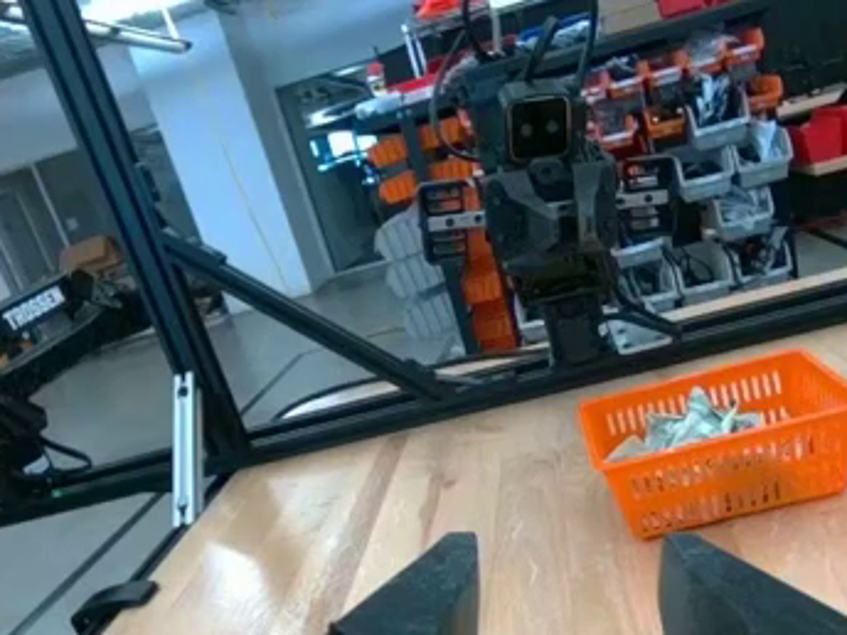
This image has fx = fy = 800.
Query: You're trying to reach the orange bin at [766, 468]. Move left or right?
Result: right
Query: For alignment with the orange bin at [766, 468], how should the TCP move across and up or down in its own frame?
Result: right: 14.0 centimetres, down: 11.9 centimetres
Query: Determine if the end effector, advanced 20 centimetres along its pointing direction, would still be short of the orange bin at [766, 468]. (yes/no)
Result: yes
